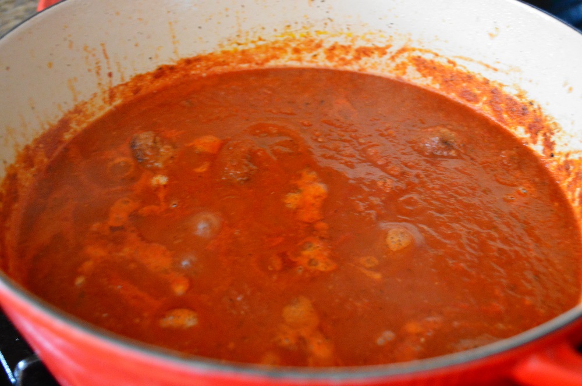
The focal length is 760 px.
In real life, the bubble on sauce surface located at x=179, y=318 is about 17mm long.
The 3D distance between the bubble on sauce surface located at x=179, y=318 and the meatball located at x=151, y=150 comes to 113mm.
